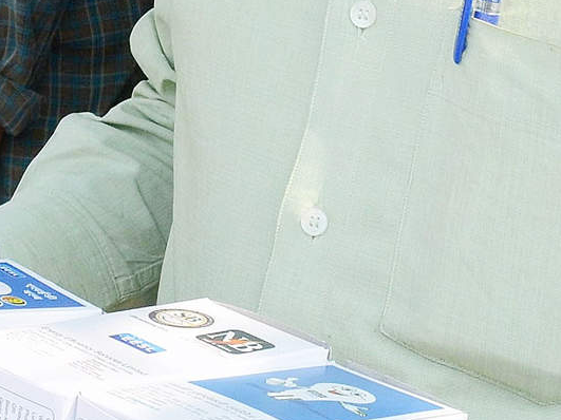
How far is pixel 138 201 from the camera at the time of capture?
53.8 inches

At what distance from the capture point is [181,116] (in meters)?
1.23

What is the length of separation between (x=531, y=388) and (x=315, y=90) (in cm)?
29

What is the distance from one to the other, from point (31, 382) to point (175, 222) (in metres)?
0.43

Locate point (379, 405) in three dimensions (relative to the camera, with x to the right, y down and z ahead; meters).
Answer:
(0.06, 0.13, 0.89)

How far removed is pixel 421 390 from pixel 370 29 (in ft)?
0.96

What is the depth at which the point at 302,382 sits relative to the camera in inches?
36.3

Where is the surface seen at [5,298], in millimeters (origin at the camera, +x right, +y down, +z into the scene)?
(-220, 70, 1077)

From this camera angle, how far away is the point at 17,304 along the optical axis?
1062 millimetres

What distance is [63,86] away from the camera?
2352mm

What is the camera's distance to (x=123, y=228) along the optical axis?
1.35 meters

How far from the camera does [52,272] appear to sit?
127cm

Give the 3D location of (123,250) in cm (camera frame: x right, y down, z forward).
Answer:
(-16, 4, 135)

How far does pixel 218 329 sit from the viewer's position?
101 centimetres

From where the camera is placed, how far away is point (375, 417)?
2.83ft
